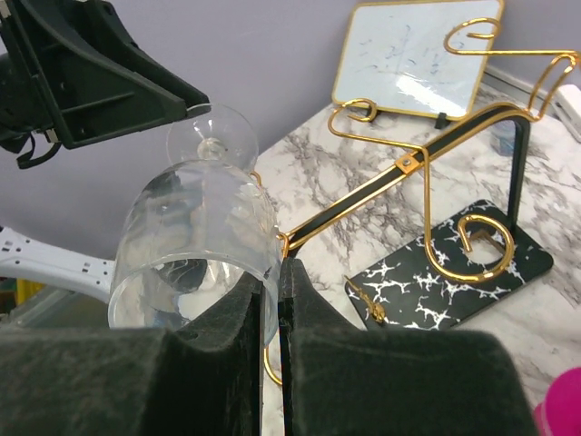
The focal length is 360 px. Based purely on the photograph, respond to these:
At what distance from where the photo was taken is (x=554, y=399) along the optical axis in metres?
0.298

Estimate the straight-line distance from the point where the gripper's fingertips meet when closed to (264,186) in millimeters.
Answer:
653

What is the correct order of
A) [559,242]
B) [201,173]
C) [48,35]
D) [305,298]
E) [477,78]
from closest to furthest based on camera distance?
1. [305,298]
2. [201,173]
3. [48,35]
4. [559,242]
5. [477,78]

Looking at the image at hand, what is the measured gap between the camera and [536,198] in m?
0.536

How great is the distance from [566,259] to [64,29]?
59.9cm

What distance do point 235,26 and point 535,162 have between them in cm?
58.6

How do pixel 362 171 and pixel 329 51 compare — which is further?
pixel 329 51

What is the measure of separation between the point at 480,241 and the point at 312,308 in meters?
0.508

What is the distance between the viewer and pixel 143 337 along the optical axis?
34 millimetres

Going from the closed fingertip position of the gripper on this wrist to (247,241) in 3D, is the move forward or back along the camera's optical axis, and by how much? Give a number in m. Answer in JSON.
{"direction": "back", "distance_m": 0.018}

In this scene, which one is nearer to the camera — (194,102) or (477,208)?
(194,102)

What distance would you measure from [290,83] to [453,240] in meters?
0.506

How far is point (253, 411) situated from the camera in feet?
0.224

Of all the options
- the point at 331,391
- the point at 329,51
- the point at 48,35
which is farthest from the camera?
the point at 329,51

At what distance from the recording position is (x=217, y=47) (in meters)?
0.699

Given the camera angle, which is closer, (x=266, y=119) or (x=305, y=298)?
(x=305, y=298)

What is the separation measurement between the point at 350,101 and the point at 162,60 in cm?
38.5

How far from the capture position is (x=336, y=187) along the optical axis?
0.707m

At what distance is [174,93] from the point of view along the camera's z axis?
27.0cm

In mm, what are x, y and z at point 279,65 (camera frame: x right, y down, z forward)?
(-28, -335, 777)

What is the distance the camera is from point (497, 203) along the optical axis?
556 mm

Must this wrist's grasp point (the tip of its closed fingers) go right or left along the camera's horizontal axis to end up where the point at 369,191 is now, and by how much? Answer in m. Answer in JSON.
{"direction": "right", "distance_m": 0.076}

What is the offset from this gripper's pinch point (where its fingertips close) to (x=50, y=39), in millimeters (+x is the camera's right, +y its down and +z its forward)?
(-146, -132, 74)

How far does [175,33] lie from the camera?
650 mm

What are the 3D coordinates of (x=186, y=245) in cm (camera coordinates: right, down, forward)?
(-3.5, 0.9, 11.8)

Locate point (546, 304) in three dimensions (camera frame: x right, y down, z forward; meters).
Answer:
(0.331, 0.111, 0.460)

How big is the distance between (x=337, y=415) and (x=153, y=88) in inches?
9.67
